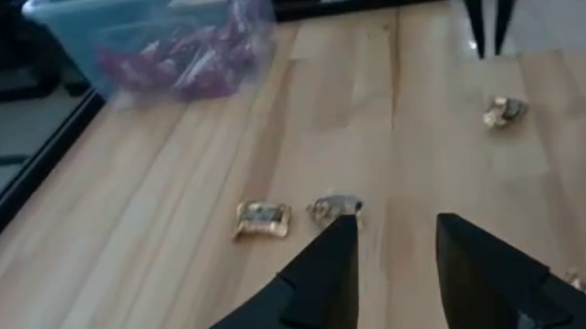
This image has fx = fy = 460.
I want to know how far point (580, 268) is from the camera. Approx. 291 millimeters.
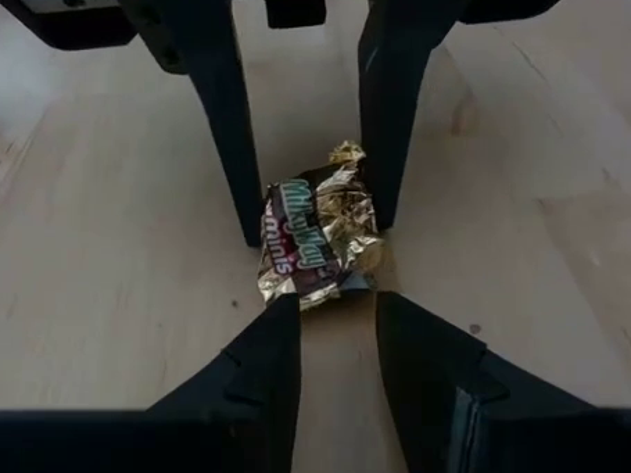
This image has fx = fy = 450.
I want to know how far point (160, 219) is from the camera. Approx. 150 millimeters.
